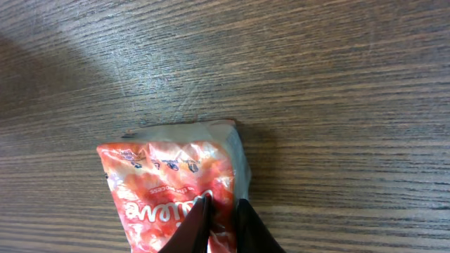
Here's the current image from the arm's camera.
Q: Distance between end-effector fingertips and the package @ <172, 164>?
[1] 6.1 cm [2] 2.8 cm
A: 2
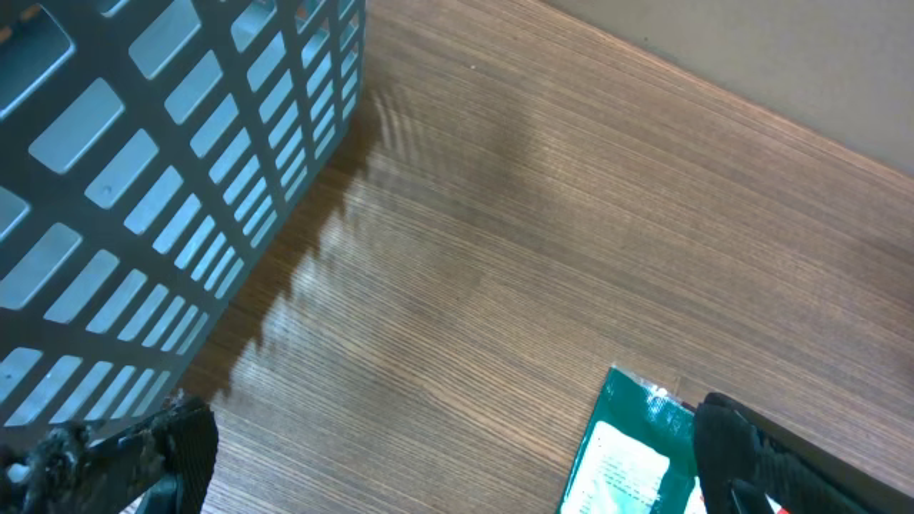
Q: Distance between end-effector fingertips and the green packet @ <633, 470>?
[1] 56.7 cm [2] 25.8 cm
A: 2
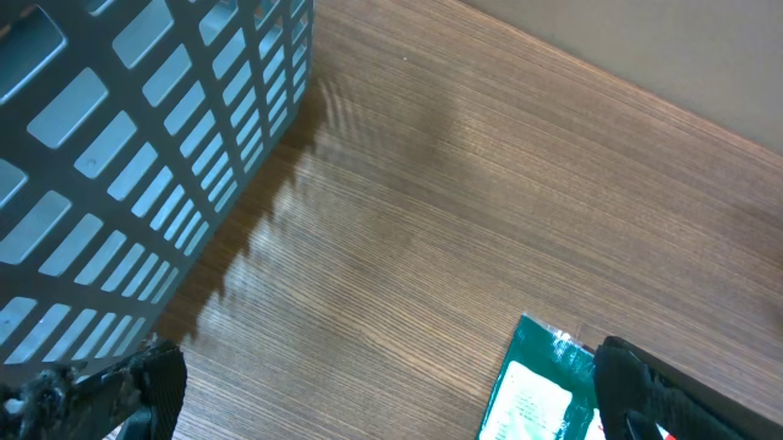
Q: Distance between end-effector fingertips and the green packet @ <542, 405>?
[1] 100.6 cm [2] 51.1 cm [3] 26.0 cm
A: 3
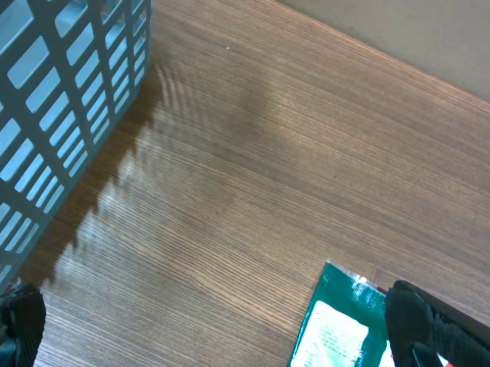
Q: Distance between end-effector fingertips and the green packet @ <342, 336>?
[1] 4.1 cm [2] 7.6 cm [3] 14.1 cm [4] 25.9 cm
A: 4
